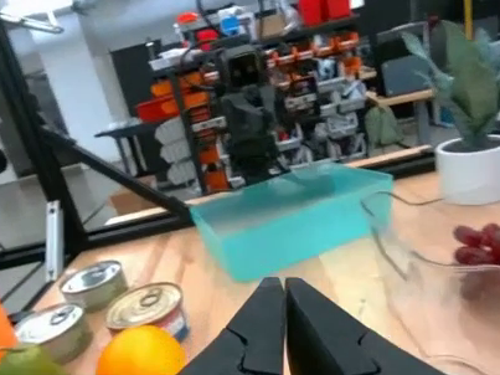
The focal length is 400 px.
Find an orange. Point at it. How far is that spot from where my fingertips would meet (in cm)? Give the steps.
Where the fingertips would meet: at (281, 295), depth ~ 10.9 cm
Orange: at (144, 353), depth ~ 31.3 cm
Forward = object depth - fingertip depth = 31.3 - 10.9 = 20.4 cm
Right of the fingertips ~ -8.7 cm
Down from the fingertips ~ 8.0 cm
Distance = sqrt(forward**2 + right**2 + down**2) = sqrt(20.4**2 + (-8.7)**2 + 8.0**2) = 23.6 cm
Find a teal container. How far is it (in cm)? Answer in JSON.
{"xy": [293, 216], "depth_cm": 49.5}
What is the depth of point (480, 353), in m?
0.30
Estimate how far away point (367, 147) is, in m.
2.32
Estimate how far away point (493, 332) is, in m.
0.28
